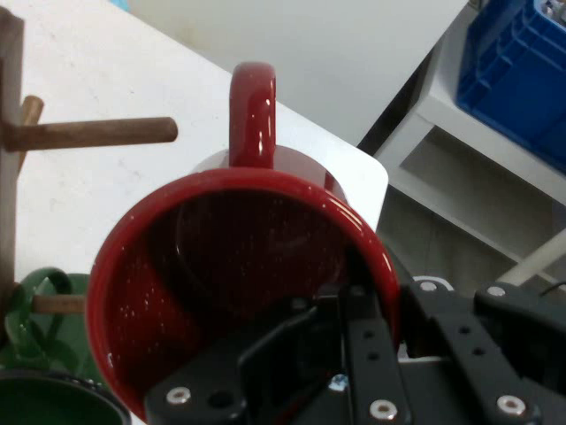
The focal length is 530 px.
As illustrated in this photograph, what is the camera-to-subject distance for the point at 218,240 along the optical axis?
22.3 centimetres

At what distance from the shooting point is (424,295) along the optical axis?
14.7 cm

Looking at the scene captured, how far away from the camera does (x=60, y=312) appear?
277 mm

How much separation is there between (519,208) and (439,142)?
268 millimetres

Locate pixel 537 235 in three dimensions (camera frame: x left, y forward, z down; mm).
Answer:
(-649, 1381, 62)

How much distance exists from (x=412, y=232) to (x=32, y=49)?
114.5cm

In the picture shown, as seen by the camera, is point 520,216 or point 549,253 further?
point 520,216

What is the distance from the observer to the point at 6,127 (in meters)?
0.182

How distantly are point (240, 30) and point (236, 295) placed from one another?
0.936 metres

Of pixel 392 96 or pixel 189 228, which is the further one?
pixel 392 96

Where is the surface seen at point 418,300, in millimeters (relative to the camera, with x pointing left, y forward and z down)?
(-36, 145, 24)

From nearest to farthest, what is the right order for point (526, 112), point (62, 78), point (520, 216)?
point (62, 78), point (526, 112), point (520, 216)

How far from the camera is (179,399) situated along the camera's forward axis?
110 mm

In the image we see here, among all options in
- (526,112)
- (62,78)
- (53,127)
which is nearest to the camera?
(53,127)

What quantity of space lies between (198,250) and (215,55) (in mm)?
988

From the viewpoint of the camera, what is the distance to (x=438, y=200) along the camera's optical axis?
129.2 centimetres

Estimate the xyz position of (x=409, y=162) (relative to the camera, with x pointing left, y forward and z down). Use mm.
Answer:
(-311, 1329, -122)

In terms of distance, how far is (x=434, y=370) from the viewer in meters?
0.116

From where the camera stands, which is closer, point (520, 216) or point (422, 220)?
point (520, 216)

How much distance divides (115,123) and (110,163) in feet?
1.198

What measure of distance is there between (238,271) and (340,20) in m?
0.881

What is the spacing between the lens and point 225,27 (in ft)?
3.540

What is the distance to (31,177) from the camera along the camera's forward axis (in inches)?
19.22
